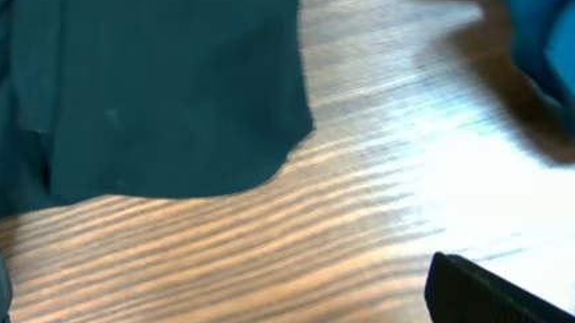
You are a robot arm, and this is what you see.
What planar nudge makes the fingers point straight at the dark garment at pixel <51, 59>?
8.0cm to the left, 1.2cm up
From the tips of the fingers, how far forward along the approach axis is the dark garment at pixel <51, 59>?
11.6cm
